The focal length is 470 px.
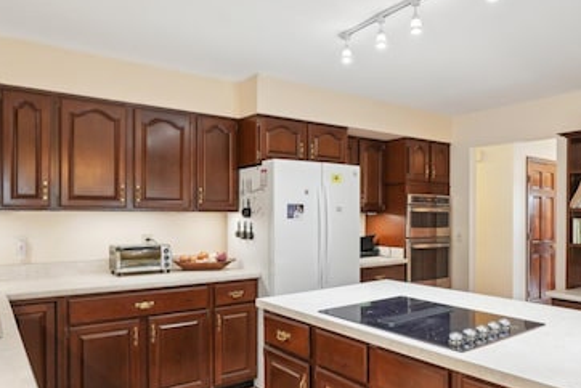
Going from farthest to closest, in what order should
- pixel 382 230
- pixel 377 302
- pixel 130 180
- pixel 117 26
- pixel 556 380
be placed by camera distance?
pixel 382 230, pixel 130 180, pixel 117 26, pixel 377 302, pixel 556 380

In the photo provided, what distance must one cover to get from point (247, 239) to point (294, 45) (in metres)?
1.56

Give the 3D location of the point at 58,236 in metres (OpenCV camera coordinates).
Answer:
(-1.65, 0.32, 3.53)

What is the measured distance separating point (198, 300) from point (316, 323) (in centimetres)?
153

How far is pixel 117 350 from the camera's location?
3114 millimetres

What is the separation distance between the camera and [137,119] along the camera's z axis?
3.59 meters

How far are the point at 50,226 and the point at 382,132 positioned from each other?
2956 millimetres

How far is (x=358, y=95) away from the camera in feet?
14.3

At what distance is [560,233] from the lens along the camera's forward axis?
388 centimetres

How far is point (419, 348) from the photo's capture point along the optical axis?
1.59 meters

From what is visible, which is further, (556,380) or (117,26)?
(117,26)

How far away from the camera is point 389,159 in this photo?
195 inches

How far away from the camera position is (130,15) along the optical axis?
280 centimetres

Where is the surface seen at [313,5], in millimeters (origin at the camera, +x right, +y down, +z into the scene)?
(138, -1001, 2560)

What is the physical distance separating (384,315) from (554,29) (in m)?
2.03

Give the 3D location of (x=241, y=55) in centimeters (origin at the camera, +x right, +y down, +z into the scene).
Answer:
(-32, -96, 338)

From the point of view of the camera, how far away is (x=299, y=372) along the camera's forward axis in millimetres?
2214

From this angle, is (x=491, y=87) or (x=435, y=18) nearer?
(x=435, y=18)

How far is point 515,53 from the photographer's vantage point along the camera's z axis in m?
3.14

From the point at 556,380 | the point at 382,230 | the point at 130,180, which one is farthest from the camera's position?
the point at 382,230

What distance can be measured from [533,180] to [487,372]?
512 centimetres

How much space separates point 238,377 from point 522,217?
3.99m
